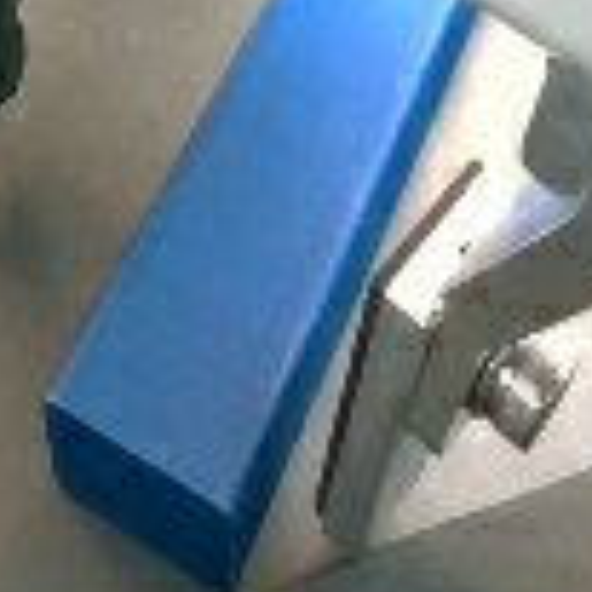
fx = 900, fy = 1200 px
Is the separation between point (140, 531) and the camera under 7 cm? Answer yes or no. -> No
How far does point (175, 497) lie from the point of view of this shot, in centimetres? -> 13 cm
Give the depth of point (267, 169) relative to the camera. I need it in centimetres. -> 15 cm
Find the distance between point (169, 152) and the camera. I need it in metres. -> 0.18 m
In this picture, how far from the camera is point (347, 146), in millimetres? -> 157 mm
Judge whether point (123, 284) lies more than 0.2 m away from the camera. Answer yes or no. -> No
